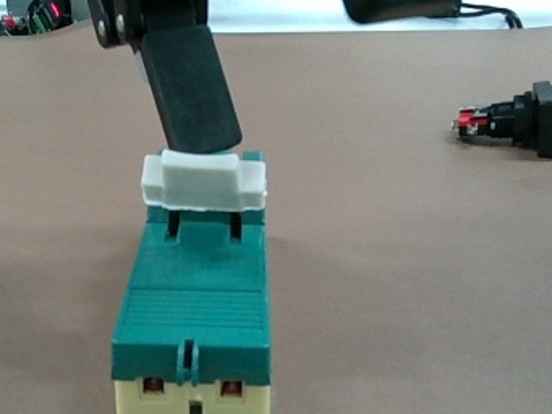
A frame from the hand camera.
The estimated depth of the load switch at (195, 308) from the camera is 17.9 centimetres.
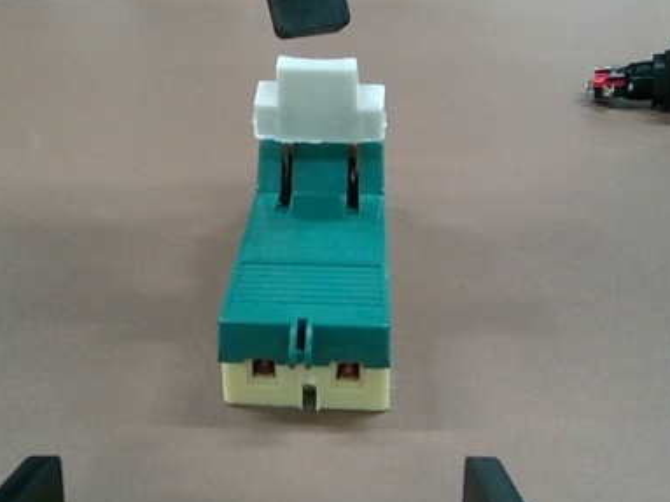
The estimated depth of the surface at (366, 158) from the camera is 22.2 centimetres.
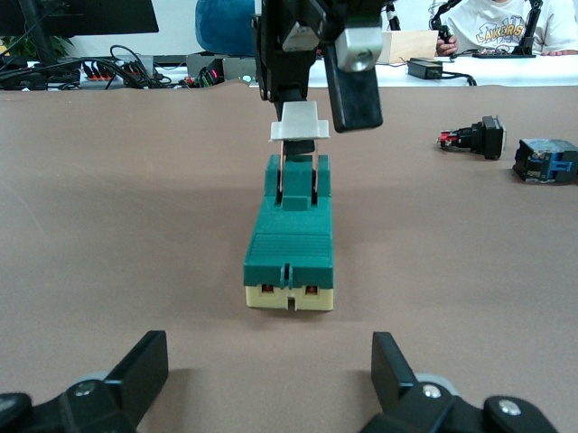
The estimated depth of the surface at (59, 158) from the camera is 38.0 centimetres.
